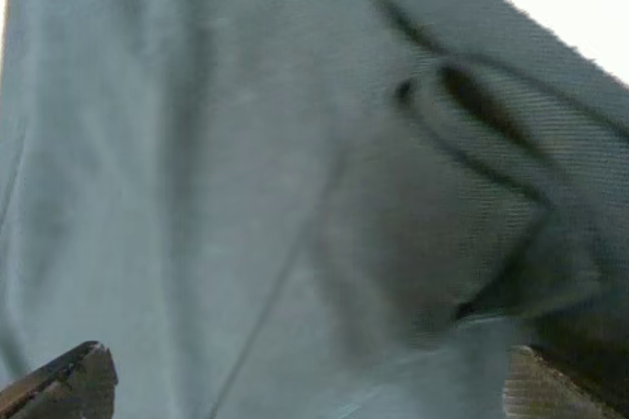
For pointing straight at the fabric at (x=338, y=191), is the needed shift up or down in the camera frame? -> That's a move up.
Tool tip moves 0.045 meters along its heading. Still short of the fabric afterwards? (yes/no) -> Yes
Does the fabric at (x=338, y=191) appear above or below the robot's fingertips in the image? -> The fabric at (x=338, y=191) appears above the robot's fingertips in the image.
